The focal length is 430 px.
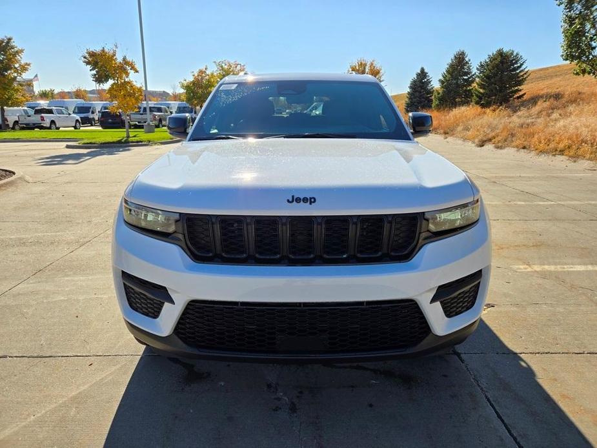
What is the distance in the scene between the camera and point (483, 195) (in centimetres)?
771

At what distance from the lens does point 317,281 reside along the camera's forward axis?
1896mm

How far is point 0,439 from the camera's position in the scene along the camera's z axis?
2.11 meters

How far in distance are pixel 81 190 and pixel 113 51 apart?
13.5 metres

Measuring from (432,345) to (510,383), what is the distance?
2.63 feet

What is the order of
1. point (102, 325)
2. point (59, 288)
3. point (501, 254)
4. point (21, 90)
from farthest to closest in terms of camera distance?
point (21, 90), point (501, 254), point (59, 288), point (102, 325)

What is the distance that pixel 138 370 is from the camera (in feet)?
8.66

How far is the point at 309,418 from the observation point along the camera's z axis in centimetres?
223

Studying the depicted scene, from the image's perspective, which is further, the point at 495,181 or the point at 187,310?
the point at 495,181

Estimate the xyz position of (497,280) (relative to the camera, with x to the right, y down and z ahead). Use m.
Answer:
(1.84, 0.52, 3.97)

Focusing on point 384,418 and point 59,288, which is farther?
point 59,288

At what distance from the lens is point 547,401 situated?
2357 mm

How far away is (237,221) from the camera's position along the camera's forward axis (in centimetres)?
198

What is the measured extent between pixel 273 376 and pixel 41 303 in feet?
7.13

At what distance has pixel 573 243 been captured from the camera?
16.5 feet

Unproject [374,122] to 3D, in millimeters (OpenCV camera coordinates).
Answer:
(599, -802, 3426)

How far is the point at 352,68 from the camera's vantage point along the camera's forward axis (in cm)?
4988

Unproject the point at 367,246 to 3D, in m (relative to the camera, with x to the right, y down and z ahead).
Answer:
(0.32, 0.11, 2.02)

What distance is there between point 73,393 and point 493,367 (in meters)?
2.48

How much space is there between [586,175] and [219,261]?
429 inches

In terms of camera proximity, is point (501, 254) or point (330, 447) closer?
point (330, 447)

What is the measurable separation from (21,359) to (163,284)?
58.6 inches

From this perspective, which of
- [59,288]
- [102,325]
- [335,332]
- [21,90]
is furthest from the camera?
[21,90]
